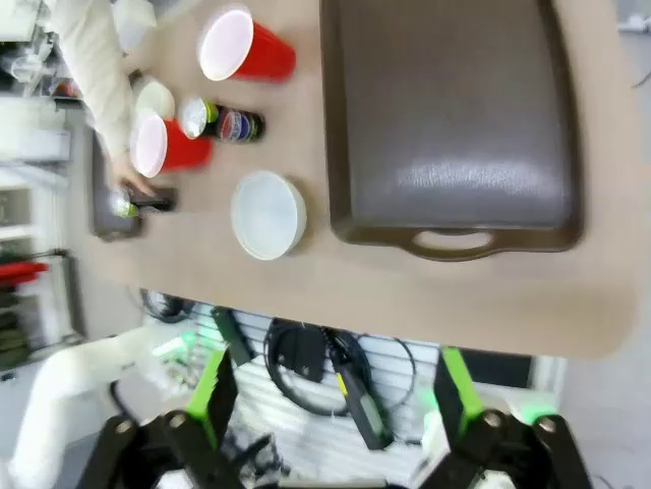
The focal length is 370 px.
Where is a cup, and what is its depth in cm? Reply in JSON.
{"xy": [238, 48], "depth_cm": 39.3}
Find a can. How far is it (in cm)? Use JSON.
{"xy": [206, 119], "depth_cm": 41.4}
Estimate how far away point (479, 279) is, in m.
0.377
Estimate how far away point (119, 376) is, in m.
0.762
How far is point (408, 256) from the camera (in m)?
0.418
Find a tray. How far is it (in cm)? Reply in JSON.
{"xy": [453, 131], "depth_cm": 36.8}
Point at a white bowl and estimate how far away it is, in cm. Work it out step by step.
Position in the image: (268, 206)
Edges: (268, 171), (268, 260)
Size in the image = 260 - 171 = 89 px
Actual size ≈ 11.6 cm
Depth = focal length · actual size / size in the image = 370 · 11.6 / 89 = 48.2 cm
